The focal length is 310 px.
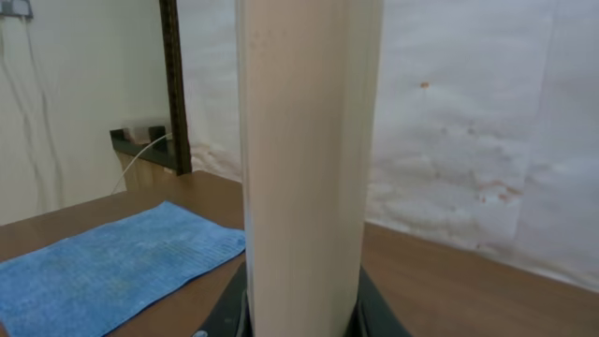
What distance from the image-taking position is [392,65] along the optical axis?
492 millimetres

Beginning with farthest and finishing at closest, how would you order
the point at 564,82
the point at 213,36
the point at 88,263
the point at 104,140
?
the point at 104,140, the point at 213,36, the point at 88,263, the point at 564,82

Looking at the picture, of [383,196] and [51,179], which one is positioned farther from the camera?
[51,179]

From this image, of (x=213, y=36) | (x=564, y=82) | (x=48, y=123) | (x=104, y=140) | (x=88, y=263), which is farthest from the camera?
(x=104, y=140)

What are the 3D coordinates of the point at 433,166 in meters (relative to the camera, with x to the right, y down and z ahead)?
(0.214, -0.007, 0.480)

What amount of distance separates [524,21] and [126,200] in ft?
2.69

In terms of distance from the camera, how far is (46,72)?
127.7cm

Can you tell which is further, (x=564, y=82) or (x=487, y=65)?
(x=487, y=65)

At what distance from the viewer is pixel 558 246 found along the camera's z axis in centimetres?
39.6

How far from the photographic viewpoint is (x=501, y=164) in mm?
420

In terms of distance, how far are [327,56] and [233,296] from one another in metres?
0.06

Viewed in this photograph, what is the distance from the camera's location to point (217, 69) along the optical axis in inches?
31.52

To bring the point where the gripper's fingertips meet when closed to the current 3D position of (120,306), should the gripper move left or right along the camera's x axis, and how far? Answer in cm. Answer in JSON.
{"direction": "left", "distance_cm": 22.5}

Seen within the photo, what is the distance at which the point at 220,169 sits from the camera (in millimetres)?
899

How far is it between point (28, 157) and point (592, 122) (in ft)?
5.77

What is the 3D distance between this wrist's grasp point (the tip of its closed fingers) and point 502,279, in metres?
0.42

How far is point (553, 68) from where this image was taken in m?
0.36

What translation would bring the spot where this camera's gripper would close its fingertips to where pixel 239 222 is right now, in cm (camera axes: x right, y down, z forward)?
(-11.5, 7.2, 50.7)

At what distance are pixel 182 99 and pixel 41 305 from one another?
68.5 centimetres

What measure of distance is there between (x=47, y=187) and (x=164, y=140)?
0.61 meters

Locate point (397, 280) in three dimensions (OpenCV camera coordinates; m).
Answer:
(0.136, 0.149, 0.416)

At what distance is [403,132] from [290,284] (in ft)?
1.57

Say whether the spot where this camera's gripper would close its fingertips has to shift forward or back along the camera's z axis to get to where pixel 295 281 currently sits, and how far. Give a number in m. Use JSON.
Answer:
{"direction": "back", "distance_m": 0.036}

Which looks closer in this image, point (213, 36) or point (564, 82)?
point (564, 82)

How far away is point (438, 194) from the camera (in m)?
0.48

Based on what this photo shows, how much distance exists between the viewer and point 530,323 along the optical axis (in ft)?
1.10

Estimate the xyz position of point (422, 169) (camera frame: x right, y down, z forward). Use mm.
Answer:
(201, -1, 493)
